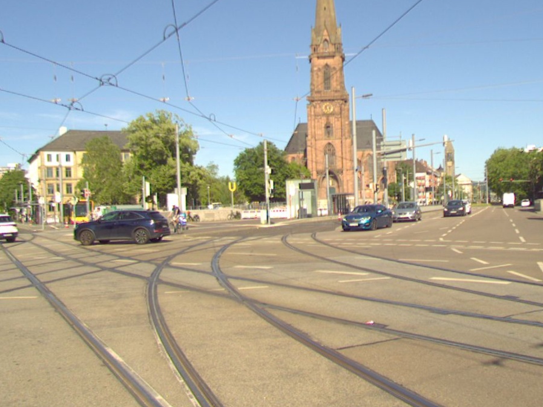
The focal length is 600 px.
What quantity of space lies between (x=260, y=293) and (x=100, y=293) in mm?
3315

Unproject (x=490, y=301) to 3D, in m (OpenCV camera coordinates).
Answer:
(3.48, 1.52, 9.38)

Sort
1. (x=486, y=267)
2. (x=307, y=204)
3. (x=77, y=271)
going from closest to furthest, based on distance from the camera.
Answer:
1. (x=486, y=267)
2. (x=77, y=271)
3. (x=307, y=204)

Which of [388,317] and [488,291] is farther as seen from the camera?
[488,291]

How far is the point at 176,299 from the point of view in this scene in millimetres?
11178

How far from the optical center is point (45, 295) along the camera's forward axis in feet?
40.9

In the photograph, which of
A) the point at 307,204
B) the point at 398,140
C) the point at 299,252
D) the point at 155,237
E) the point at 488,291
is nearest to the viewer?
the point at 488,291

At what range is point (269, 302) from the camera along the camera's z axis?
10.3 meters

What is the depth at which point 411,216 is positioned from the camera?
42.4m

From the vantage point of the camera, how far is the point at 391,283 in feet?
39.9

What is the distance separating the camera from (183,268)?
1707cm

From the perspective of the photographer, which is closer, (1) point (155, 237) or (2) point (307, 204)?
(1) point (155, 237)

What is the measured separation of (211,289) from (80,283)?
3890mm

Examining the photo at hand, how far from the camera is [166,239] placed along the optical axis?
28.8 m

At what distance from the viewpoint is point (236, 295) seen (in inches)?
446

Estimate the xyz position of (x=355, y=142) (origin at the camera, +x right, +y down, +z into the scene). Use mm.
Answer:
(5651, -3971, 40396)

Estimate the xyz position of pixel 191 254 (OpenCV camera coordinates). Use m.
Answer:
(-2.92, 1.86, 22.64)

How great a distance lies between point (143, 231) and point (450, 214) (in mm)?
30650

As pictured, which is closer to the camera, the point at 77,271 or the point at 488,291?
the point at 488,291

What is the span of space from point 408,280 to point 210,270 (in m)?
6.05

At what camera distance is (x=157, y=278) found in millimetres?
15330

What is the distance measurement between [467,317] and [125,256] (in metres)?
17.1

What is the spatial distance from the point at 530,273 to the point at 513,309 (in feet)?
15.8
